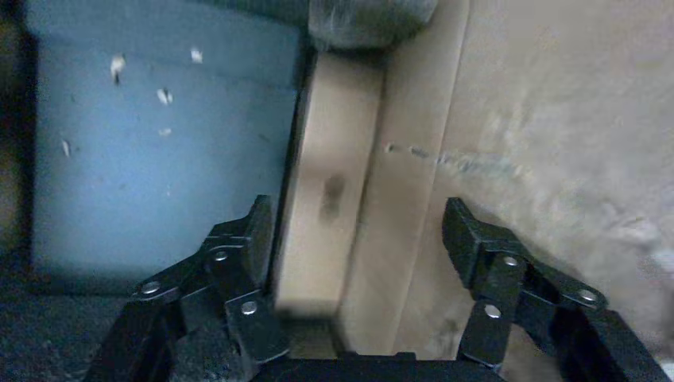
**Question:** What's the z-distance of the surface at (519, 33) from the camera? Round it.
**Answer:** ~14 centimetres

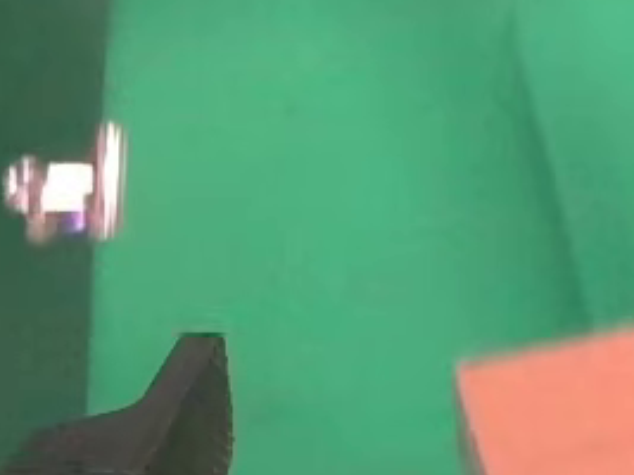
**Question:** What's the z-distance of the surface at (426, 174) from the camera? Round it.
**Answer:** ~65 centimetres

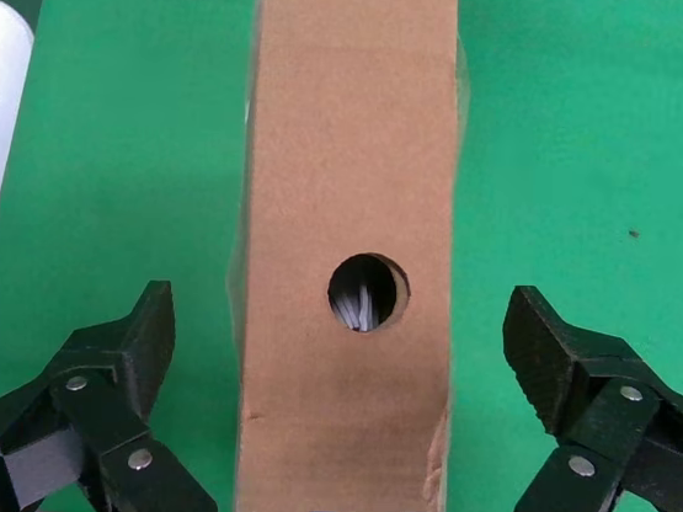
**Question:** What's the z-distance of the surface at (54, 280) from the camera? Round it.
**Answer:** ~38 centimetres

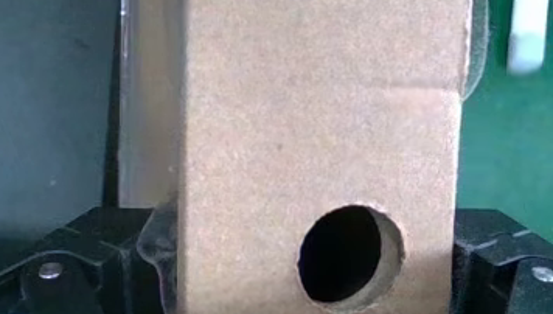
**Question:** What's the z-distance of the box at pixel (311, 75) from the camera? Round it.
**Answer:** ~12 centimetres

